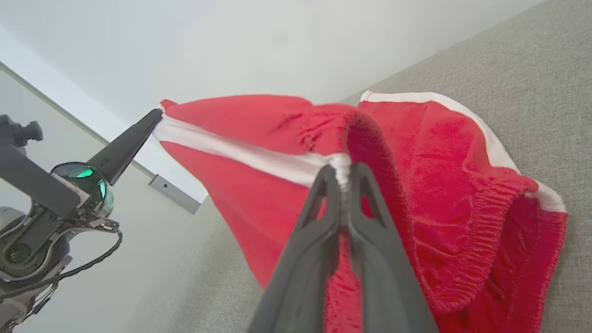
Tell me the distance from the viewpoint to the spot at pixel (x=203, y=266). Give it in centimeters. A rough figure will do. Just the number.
54
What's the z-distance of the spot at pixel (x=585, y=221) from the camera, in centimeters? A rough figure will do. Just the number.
16
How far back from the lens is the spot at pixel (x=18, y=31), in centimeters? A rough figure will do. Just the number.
104
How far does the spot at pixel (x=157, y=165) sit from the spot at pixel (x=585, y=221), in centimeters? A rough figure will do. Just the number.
115
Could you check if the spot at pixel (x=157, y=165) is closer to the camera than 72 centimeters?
No.
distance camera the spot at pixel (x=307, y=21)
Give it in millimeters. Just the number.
635
